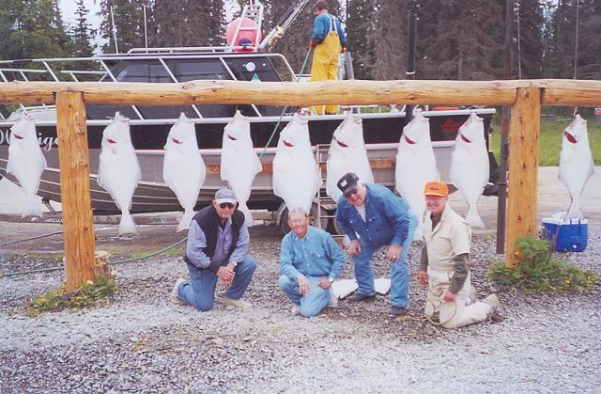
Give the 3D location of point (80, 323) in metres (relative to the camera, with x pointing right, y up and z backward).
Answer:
(-1.73, -1.00, -4.82)

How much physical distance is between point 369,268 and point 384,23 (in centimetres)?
2394

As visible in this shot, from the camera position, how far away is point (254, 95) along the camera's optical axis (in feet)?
17.6

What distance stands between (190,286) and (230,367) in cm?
139

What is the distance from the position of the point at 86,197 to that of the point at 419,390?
10.7 ft

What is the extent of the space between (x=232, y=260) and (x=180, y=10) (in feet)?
77.4

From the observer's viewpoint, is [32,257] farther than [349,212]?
Yes

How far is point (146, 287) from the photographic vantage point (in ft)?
19.8

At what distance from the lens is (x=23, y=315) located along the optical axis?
5.12 meters

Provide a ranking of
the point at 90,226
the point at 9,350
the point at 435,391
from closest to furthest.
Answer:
the point at 435,391
the point at 9,350
the point at 90,226

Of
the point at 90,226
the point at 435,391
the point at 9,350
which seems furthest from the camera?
the point at 90,226

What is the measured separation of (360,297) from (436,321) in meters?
0.85

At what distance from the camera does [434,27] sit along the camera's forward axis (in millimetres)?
31141

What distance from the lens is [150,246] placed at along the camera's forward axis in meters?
8.41

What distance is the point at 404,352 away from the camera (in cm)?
428

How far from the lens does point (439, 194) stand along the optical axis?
443 cm

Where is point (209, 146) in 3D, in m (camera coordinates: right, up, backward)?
(-1.16, 0.65, -7.85)

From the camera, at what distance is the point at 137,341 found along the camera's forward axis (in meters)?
4.44

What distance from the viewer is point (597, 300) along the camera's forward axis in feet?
17.6

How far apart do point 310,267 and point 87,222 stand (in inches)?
78.4

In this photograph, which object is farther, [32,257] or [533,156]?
[32,257]

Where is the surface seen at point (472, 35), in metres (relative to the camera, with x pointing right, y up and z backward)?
(7.91, 7.41, -28.09)

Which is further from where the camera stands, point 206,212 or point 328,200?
point 328,200
